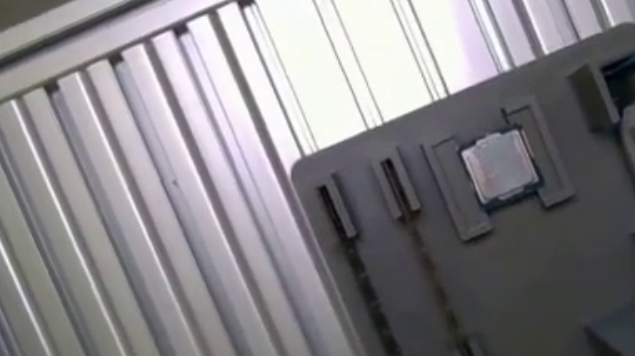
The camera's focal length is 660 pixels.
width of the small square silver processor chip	0.034m.
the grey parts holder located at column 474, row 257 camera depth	0.358m.
